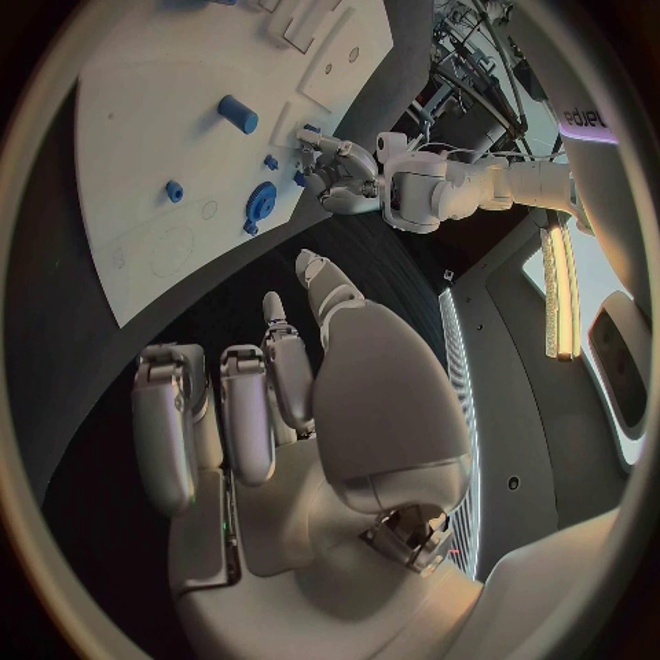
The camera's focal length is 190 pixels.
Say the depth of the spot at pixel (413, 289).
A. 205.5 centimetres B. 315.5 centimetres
A
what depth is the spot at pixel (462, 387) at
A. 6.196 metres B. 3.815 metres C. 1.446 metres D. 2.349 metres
C
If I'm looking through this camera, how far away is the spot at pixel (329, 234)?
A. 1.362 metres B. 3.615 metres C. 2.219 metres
A
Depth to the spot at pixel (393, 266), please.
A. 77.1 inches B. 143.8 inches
A
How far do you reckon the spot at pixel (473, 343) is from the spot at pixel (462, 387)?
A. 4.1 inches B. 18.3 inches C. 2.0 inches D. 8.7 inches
B
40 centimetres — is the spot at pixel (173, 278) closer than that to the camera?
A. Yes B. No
A
